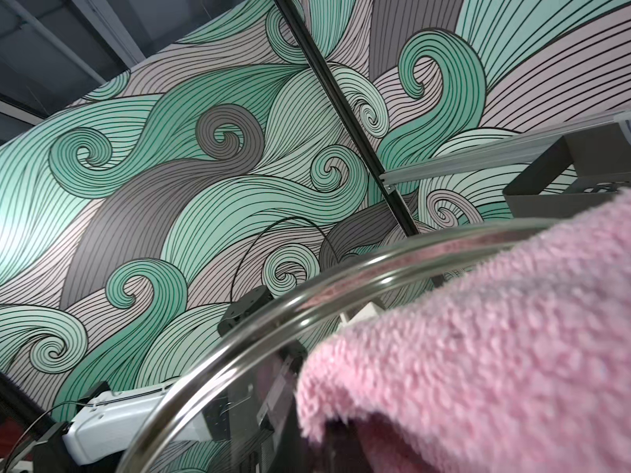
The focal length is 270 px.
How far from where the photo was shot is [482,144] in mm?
456

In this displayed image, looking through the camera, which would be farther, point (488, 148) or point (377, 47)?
point (377, 47)

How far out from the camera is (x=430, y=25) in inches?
16.34

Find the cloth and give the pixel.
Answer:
[524, 347]

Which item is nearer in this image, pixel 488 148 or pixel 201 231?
pixel 488 148

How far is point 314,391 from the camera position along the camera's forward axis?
0.07m

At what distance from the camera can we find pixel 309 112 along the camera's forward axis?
0.75 m

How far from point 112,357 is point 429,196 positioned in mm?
879

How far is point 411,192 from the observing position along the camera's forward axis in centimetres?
72.6

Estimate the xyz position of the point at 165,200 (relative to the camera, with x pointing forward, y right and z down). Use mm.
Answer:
(665, -376, -85)

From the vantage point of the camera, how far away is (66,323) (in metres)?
0.62

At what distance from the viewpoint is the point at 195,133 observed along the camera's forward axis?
2.202 feet

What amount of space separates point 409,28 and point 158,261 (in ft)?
2.34

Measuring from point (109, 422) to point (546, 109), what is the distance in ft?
2.24

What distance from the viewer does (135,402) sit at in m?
0.33

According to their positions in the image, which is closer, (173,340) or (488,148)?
(488,148)

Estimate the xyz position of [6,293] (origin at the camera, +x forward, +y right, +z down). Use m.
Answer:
(0.584, -0.679, 0.117)

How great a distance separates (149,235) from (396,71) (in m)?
0.66
